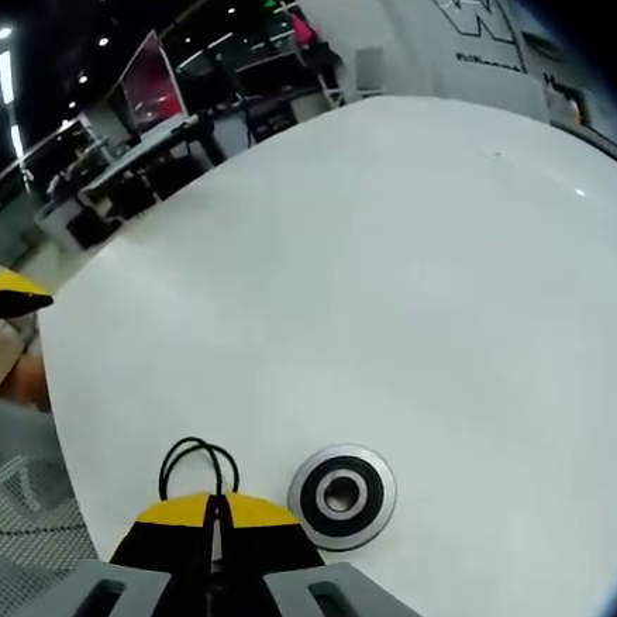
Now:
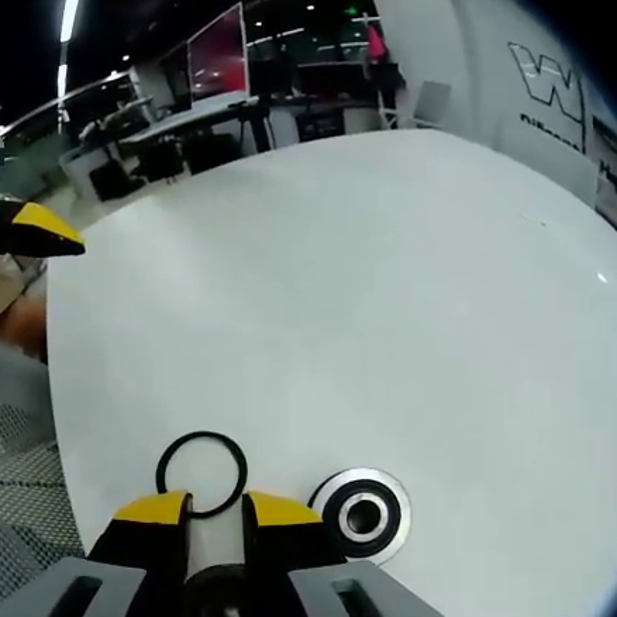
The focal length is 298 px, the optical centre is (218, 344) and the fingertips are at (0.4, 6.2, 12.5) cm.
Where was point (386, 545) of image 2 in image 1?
[371, 521]
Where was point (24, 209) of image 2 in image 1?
out of view
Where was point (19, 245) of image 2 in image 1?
[3, 310]
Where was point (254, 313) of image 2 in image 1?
[224, 321]
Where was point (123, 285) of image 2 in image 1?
[106, 324]
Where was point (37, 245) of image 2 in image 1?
[14, 306]
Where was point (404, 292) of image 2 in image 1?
[365, 264]
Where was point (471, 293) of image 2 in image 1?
[434, 246]
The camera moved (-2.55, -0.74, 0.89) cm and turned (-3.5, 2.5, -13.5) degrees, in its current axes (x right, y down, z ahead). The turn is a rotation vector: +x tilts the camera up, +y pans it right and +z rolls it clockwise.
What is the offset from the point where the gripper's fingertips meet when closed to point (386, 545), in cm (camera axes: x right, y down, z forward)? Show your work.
Same point in image 1: (371, 521)
Lens distortion: too large to triangulate
Estimated depth ≈ 7.7 cm
Right of the camera ≈ 6.1 cm
Down from the camera ≈ 7.3 cm
Offset = (right, down, depth) - fingertips = (6.1, 7.3, 7.7) - (0.4, 6.2, 12.5) = (5.7, 1.1, -4.8) cm
Between the fingers? no
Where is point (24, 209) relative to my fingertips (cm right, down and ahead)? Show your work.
Same point in image 1: out of view, so can't triangulate
Estimated depth ≈ 13.5 cm
Right of the camera ≈ -11.4 cm
Down from the camera ≈ -8.0 cm
Offset = (right, down, depth) - fingertips = (-11.4, -8.0, 13.5) - (0.4, 6.2, 12.5) = (-11.8, -14.2, 1.0) cm
Between the fingers? no
